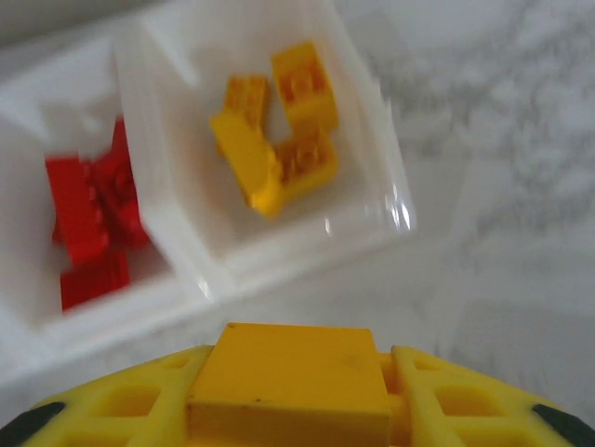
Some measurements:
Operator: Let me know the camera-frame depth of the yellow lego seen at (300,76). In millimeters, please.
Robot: 229
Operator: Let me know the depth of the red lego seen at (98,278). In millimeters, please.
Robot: 240
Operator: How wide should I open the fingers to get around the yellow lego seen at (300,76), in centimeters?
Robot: 3.2
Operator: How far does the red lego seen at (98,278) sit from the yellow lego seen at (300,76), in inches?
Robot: 7.3
